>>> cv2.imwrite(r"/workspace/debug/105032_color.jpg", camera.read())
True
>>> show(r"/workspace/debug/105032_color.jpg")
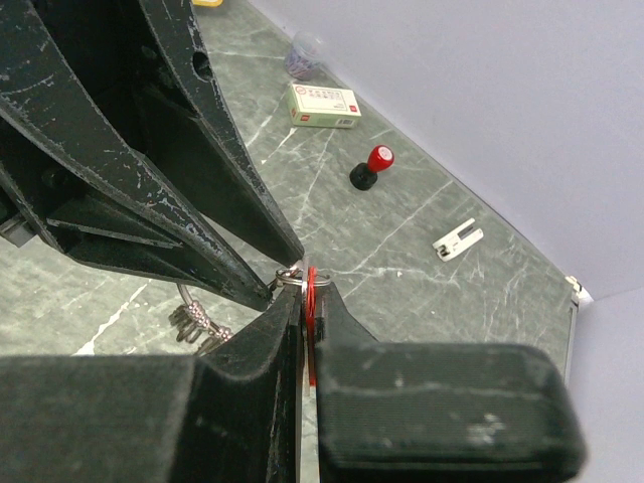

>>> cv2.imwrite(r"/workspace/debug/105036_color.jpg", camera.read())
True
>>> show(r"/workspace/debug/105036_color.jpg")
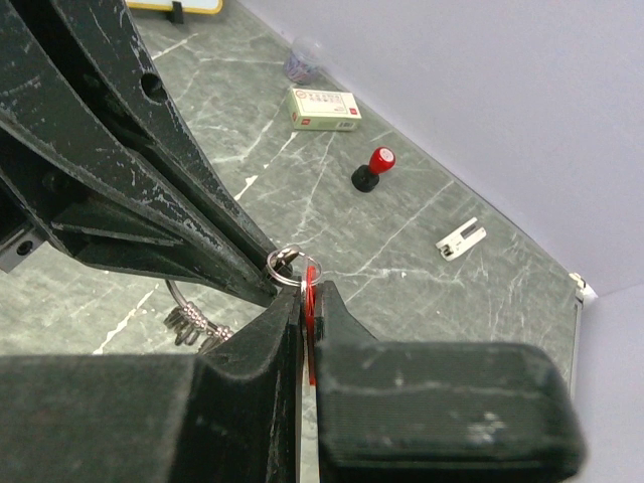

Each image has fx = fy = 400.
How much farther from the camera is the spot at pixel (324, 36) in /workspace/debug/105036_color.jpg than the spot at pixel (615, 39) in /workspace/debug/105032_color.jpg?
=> 0.187m.
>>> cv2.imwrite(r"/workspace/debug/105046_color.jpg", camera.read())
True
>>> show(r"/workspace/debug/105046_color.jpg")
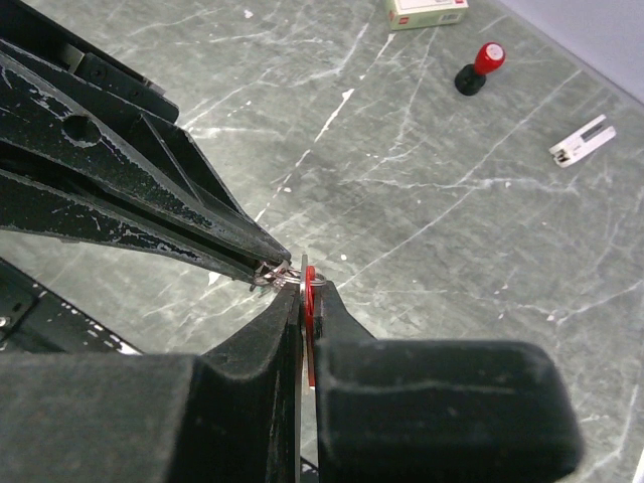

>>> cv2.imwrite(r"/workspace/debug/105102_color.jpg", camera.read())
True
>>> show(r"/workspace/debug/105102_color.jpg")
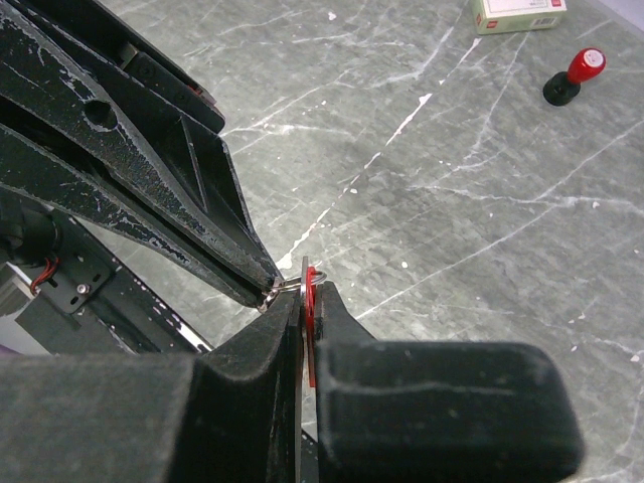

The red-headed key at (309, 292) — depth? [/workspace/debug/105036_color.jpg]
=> 0.125m.
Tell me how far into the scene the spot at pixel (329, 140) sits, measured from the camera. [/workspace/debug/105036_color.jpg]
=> 0.649m.
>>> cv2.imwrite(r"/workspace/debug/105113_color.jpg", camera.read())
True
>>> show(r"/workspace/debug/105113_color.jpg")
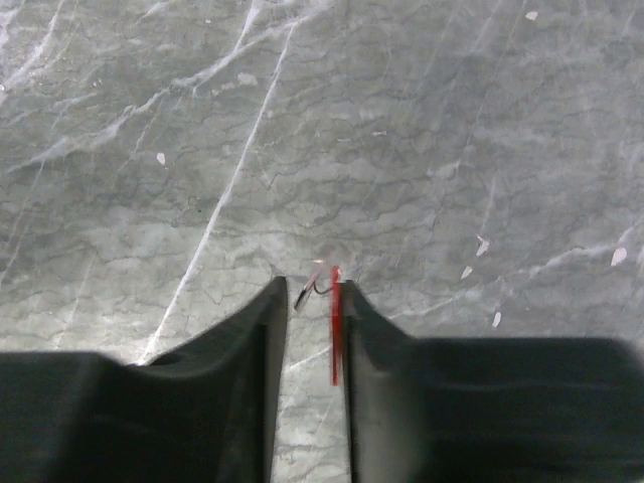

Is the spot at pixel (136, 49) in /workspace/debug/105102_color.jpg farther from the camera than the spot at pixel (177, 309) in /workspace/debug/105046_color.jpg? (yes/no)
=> No.
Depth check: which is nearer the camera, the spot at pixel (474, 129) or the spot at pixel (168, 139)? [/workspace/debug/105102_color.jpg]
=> The spot at pixel (168, 139).
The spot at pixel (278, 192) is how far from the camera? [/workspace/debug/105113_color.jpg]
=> 0.191m.
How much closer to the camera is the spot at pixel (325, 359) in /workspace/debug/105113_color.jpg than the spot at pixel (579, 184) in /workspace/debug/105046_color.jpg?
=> 0.383m.
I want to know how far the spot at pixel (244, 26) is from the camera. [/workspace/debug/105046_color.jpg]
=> 0.541m.
